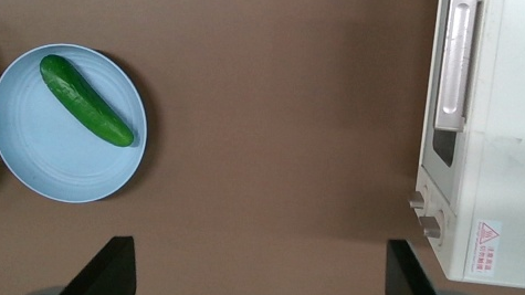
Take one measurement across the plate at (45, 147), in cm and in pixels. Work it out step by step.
Actual size ≈ 22.7 cm
Edge pixels: (69, 44), (69, 201)
Size in the image = 201 − 44 = 157 px
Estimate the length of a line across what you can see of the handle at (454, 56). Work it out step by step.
Actual size ≈ 2.3 cm
Edge pixels: (443, 55), (469, 58)
Size in the image = √((469 − 443)² + (58 − 55)²) = 26 px
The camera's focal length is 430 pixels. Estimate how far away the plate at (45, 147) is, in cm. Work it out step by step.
Distance = focal length × actual size ÷ size in the image = 430 × 22.7 ÷ 157 = 62.2 cm
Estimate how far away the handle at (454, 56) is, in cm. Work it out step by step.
Distance = focal length × actual size ÷ size in the image = 430 × 2.3 ÷ 26 = 38.0 cm
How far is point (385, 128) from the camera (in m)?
0.590
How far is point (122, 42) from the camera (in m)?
0.595
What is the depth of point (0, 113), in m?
0.598
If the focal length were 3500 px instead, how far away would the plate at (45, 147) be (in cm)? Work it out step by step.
Distance = focal length × actual size ÷ size in the image = 3500 × 22.7 ÷ 157 = 506.1 cm
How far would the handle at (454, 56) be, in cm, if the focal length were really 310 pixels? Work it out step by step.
Distance = focal length × actual size ÷ size in the image = 310 × 2.3 ÷ 26 = 27.4 cm
